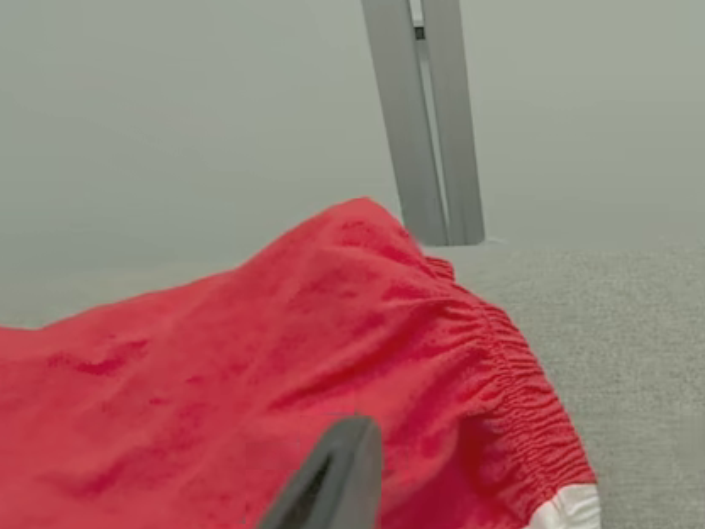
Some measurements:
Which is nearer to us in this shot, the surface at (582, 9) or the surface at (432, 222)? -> The surface at (582, 9).
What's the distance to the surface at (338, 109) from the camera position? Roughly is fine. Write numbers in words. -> Seventy-seven centimetres.
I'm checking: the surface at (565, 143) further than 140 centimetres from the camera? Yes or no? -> No.
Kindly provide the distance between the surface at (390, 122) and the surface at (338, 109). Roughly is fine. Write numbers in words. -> Five centimetres.
